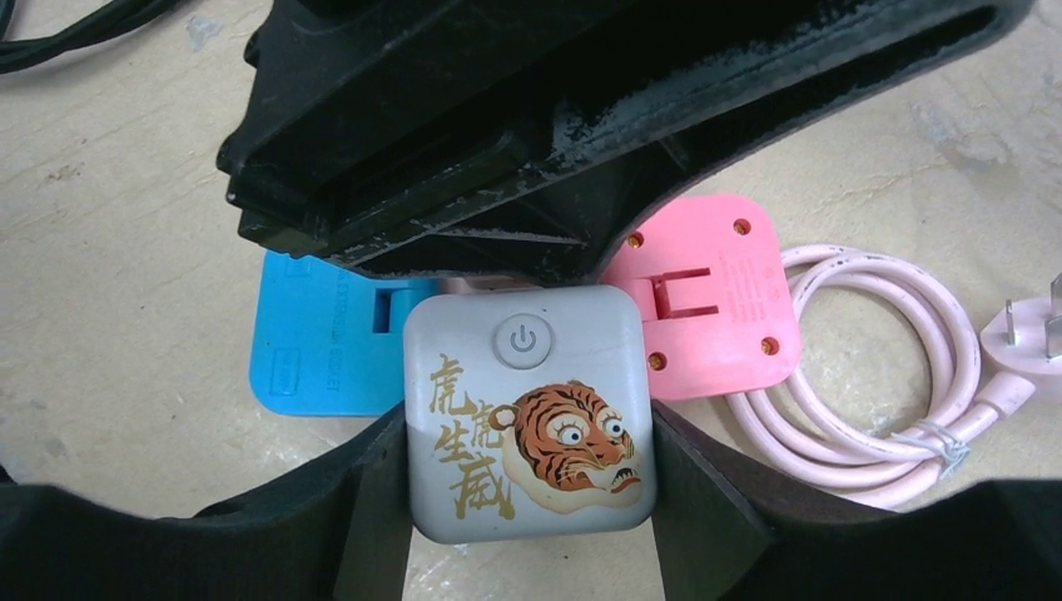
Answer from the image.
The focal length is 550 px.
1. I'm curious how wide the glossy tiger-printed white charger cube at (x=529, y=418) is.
Around 2.1 inches.
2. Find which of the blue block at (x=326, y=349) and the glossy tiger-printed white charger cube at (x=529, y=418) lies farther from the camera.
The blue block.
